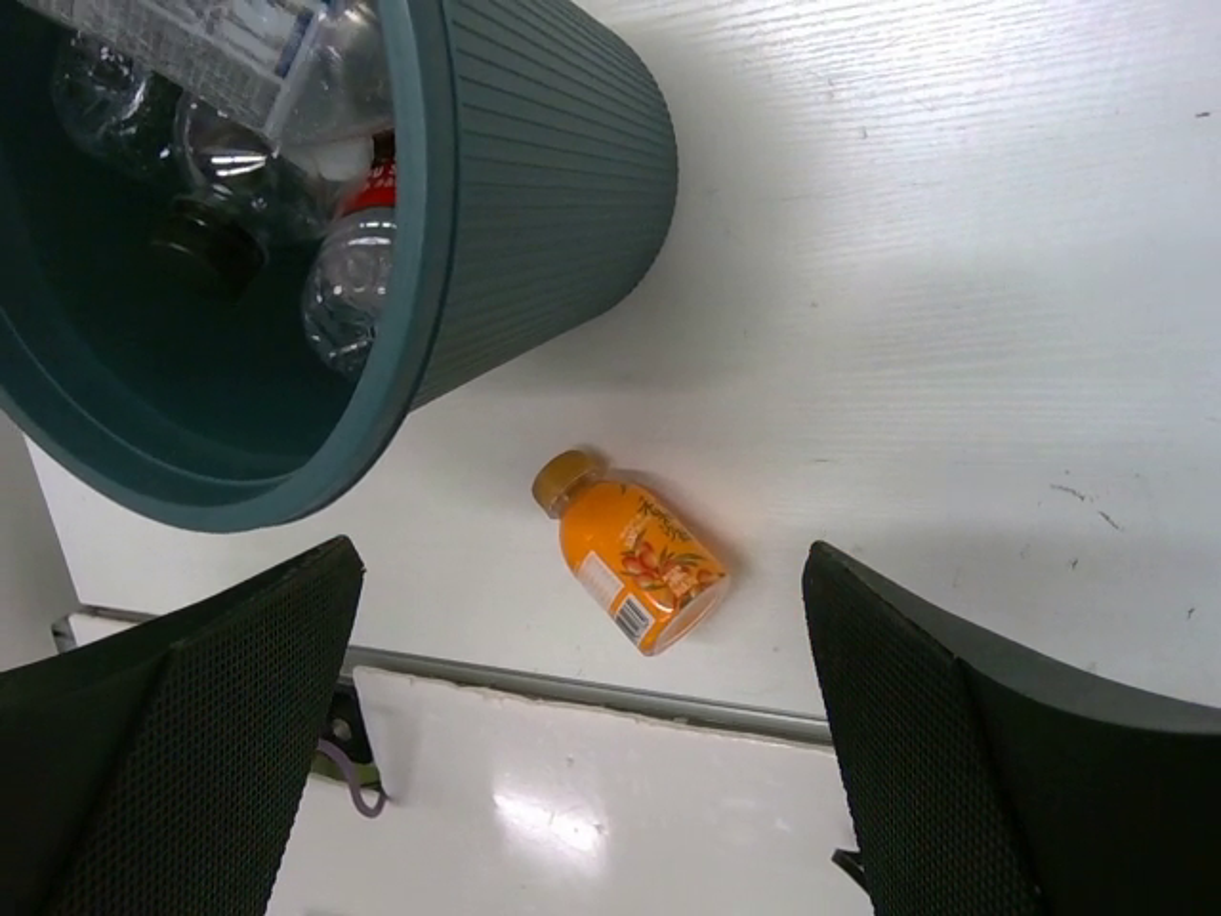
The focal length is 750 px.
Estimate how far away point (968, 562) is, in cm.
37.6
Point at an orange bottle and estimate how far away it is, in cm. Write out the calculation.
Pixel: (624, 544)
Endpoints: (582, 584), (662, 504)
Size in the image = √((662 - 582)² + (584 - 504)²) = 113 px
Actual size ≈ 6.1 cm
Depth = focal length × actual size / size in the image = 750 × 6.1 / 113 = 40.5 cm
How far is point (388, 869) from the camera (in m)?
0.665
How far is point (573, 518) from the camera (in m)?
0.410
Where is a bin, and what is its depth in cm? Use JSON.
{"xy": [193, 409], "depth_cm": 29.4}
